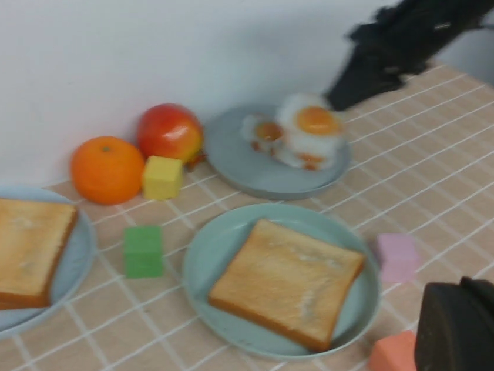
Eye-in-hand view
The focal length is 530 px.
(1) Test: the yellow cube at (x=163, y=172) width greater than 2 cm?
Solution: yes
(2) In this image, which is closer: the yellow cube at (x=163, y=172) or the toast slice at (x=283, y=284)? Tell me briefly.
Solution: The toast slice is closer to the camera.
(3) Estimate depth: the orange at (x=106, y=160). Tell me briefly.
Solution: I'd estimate 55.3 cm.
(4) Before the grasp: does the toast slice at (x=283, y=284) fit within a 6 cm grip aperture?
Solution: no
